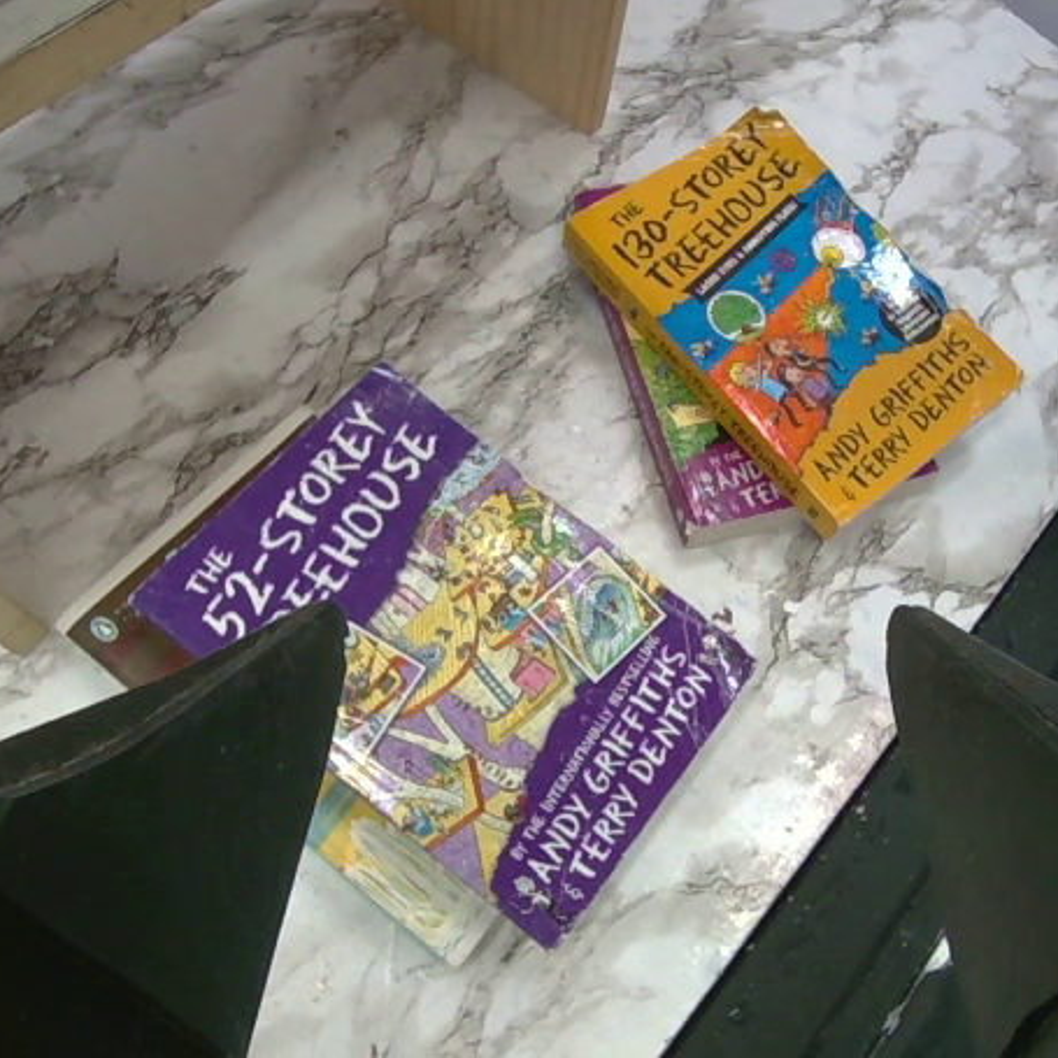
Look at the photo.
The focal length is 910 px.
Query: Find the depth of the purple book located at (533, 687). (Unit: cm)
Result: Roughly 34 cm.
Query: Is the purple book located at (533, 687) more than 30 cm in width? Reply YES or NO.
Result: NO.
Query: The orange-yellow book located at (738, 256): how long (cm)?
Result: Roughly 20 cm.
